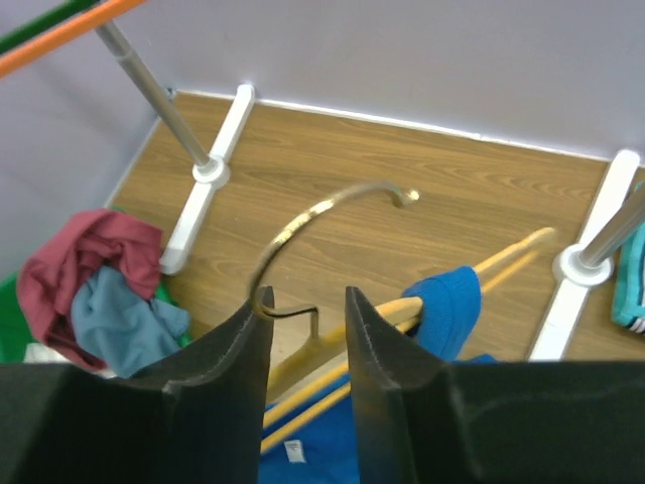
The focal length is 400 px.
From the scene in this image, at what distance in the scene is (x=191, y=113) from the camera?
761 millimetres

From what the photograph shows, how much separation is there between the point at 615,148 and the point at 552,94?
0.130 meters

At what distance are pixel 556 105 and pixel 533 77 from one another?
0.056 m

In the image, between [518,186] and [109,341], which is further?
[518,186]

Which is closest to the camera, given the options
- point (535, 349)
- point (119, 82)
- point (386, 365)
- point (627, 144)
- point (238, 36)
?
point (386, 365)

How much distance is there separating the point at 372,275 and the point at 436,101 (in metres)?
0.282

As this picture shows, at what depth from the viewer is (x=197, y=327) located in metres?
0.575

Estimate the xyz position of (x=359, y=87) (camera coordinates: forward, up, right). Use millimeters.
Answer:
(631, 251, 54)

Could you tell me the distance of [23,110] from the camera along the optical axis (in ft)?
1.889

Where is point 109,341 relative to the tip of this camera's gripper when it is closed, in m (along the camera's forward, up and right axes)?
(0.318, -0.096, -0.251)

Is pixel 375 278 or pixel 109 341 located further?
pixel 375 278

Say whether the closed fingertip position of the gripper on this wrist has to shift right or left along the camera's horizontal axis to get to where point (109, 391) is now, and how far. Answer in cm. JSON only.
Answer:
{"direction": "left", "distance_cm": 1.7}

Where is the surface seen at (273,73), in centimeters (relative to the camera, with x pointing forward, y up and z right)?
(67.3, 29.2, -8.8)

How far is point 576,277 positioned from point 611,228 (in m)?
0.101

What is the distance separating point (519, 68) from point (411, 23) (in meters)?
0.148

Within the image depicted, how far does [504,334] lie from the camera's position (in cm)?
49.4

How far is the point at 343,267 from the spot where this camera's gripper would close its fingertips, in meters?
0.423

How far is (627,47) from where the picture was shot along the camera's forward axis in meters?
0.430

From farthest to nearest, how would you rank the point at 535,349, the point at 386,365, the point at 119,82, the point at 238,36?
the point at 119,82, the point at 238,36, the point at 535,349, the point at 386,365

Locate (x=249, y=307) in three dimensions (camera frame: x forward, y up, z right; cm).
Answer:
(11.9, -1.9, -2.3)

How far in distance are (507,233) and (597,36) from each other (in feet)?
0.810

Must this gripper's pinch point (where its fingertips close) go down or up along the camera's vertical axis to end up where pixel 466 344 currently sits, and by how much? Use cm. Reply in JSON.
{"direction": "down", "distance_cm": 10.7}

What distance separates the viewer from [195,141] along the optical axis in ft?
1.953

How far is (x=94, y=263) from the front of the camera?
0.508 meters

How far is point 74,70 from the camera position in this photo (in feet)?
2.062

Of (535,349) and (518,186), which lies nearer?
(535,349)

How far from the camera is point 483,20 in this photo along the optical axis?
461mm
